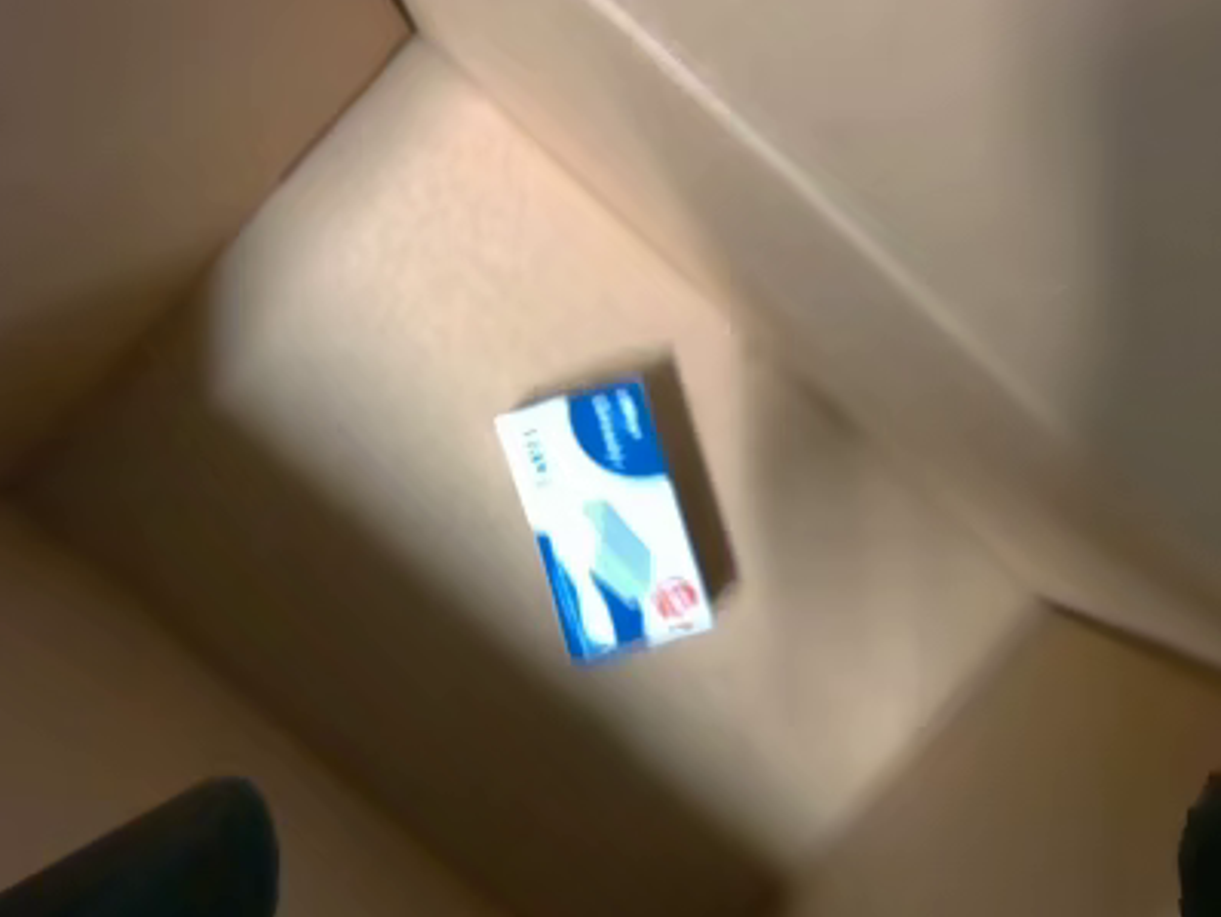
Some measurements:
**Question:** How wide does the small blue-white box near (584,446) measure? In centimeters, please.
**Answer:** Around 3.0 cm, I'd say.

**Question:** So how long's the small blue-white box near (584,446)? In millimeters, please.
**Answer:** Roughly 54 mm at its longest.

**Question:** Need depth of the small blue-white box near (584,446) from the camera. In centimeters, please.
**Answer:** It's about 20.4 cm away.

